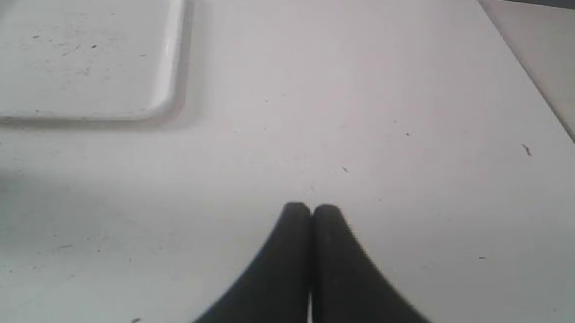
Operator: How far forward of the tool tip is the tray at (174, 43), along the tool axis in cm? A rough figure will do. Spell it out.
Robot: thirty-nine centimetres
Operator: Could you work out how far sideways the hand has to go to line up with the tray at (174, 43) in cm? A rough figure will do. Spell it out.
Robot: left by thirteen centimetres
